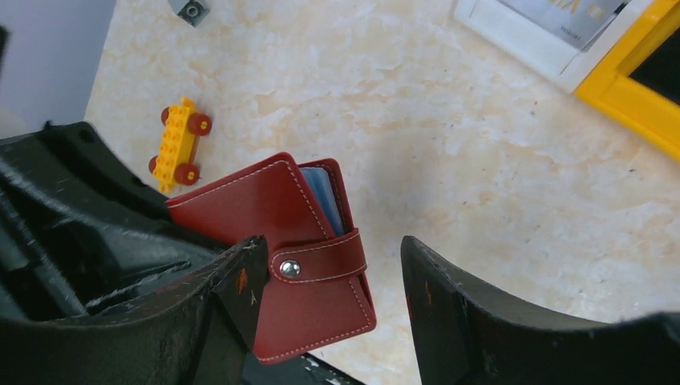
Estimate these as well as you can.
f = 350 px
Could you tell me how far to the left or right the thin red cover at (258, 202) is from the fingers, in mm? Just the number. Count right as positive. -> -33
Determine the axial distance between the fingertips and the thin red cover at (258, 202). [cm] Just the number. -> 1.7
